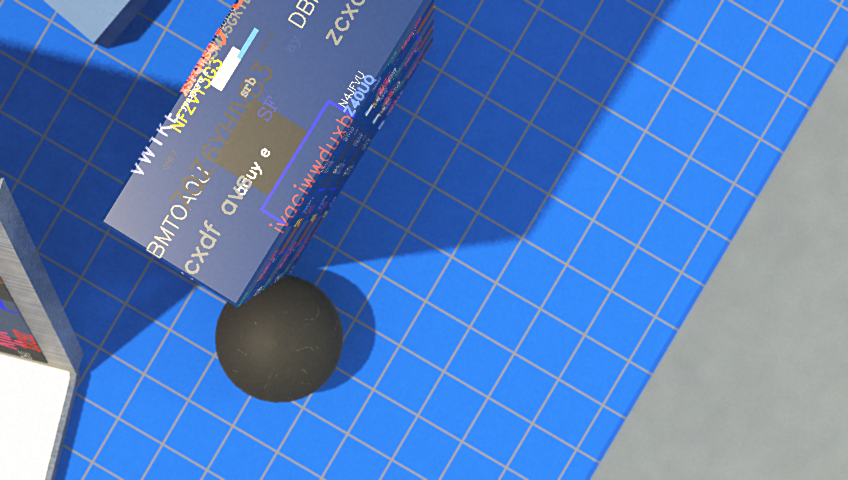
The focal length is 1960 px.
If I'm looking through this camera, how far away is the spot at pixel (722, 452)? Answer in metres. Tell me briefly. -> Somewhere near 1.603 m.
Taking depth into account, what's the distance between the spot at pixel (422, 114) and the ball at (280, 341)? Answer in metres. Tell me briefly. -> Approximately 0.098 m.
In this picture, how far from the camera is the spot at pixel (351, 153)? Answer in metres. Tell me briefly. -> Depth: 0.589 m.
Can you tell me whether the spot at pixel (289, 276) or the spot at pixel (182, 158) is closer to the camera? Tell me briefly. -> The spot at pixel (182, 158) is closer.
